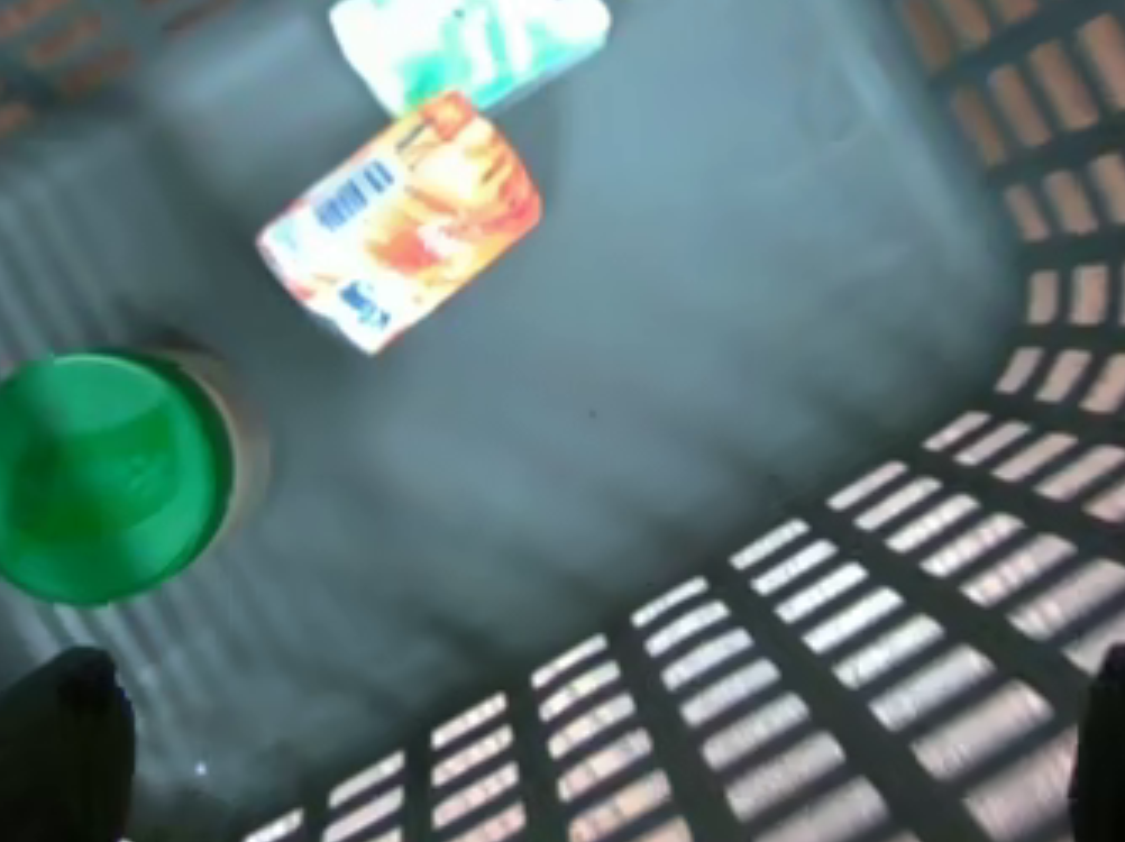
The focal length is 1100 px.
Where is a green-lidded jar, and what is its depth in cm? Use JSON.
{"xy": [95, 476], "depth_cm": 27.6}
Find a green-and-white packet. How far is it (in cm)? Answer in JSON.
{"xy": [469, 5], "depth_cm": 33.8}
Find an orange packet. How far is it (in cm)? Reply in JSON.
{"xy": [399, 220], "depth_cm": 31.6}
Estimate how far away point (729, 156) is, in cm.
37.3
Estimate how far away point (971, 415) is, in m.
0.349
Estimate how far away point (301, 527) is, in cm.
36.3
